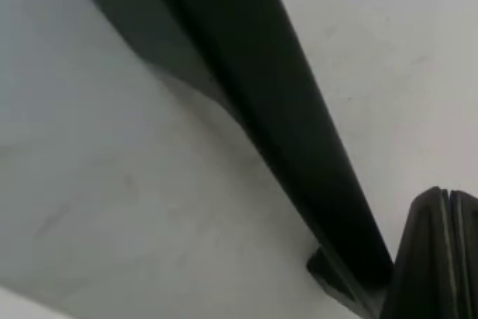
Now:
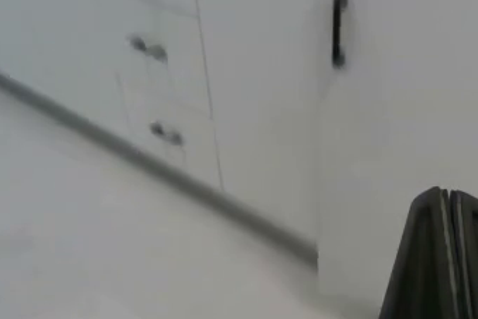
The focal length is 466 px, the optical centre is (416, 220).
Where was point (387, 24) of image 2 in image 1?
out of view
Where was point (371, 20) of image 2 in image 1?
out of view
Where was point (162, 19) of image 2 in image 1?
out of view
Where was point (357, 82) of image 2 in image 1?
out of view
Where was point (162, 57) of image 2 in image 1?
out of view
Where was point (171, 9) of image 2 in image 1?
out of view
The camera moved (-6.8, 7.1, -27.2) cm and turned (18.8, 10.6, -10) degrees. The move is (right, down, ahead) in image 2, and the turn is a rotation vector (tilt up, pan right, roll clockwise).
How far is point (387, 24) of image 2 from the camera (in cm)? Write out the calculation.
Match in image 1: out of view, so can't triangulate
Depth by eye ≈ 72.4 cm
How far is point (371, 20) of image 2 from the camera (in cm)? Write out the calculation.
Match in image 1: out of view, so can't triangulate
Depth by eye ≈ 73.4 cm
